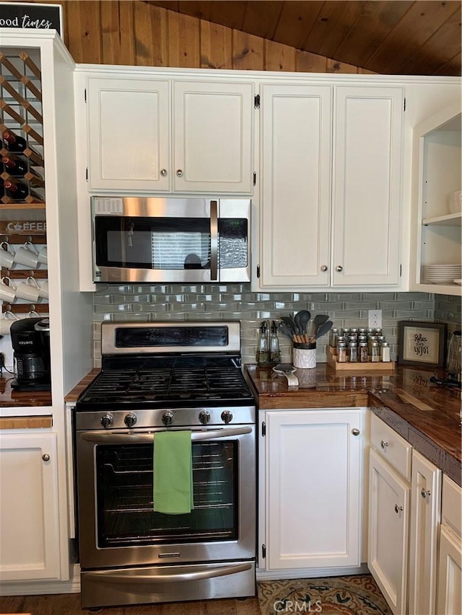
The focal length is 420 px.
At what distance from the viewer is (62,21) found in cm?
199

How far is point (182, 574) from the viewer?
183cm

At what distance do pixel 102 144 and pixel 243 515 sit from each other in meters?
1.83

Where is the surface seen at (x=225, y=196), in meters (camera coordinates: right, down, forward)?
(-0.03, -0.55, 2.11)

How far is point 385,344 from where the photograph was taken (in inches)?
90.3

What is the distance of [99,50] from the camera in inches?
87.8

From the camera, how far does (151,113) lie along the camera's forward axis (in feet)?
6.66

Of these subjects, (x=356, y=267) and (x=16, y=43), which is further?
(x=356, y=267)

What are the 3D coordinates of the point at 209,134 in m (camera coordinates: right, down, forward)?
(-0.10, -0.85, 2.06)

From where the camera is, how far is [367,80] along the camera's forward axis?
2.09m

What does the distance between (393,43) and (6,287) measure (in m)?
2.28

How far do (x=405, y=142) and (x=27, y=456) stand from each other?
231 centimetres

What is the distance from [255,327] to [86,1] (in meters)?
1.94

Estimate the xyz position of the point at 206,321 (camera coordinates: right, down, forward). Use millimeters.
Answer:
(-139, 77, 2363)

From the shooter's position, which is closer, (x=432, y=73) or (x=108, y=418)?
(x=108, y=418)

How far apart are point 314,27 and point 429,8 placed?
0.53m

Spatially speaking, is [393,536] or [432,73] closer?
[393,536]

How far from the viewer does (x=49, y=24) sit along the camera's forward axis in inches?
77.4

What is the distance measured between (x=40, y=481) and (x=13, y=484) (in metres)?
0.11

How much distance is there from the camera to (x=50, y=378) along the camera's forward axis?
1972mm

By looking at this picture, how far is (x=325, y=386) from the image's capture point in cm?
194
